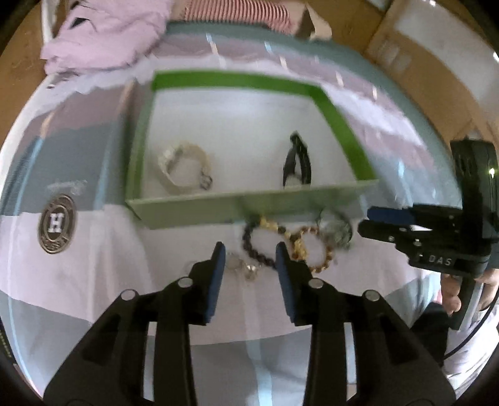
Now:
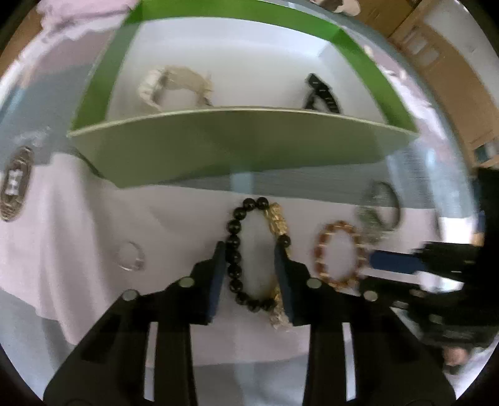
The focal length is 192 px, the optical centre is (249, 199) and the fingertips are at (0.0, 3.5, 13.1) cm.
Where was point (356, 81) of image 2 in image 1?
[330, 134]
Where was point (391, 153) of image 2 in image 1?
[362, 193]
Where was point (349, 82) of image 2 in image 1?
[324, 135]
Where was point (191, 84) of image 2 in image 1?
[198, 156]
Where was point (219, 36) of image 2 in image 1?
[218, 102]
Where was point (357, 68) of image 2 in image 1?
[331, 123]
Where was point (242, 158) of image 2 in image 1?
[239, 213]
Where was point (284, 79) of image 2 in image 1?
[272, 140]
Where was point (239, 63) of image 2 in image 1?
[234, 130]
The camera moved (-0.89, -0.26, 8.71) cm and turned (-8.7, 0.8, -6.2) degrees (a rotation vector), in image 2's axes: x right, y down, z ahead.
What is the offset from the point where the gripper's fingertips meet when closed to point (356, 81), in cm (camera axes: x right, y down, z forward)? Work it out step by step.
In image 1: (330, 134)
Lens distortion: too large to triangulate
Depth ≈ 19.1 cm
Right of the camera ≈ 14.2 cm
Down from the camera ≈ -15.6 cm
From the fingertips = (right, down, depth) - fingertips = (14.2, -15.6, 19.1) - (0.0, 3.5, 13.1) = (14.2, -19.1, 6.0) cm
Between the fingers? no
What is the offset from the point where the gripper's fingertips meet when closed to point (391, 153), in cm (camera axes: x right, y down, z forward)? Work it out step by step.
In image 1: (362, 193)
Lens distortion: too large to triangulate
Depth ≈ 16.0 cm
Right of the camera ≈ 15.1 cm
Down from the camera ≈ -4.9 cm
From the fingertips = (right, down, depth) - fingertips = (15.1, -4.9, 16.0) - (0.0, 3.5, 13.1) = (15.1, -8.4, 2.9) cm
Between the fingers? no
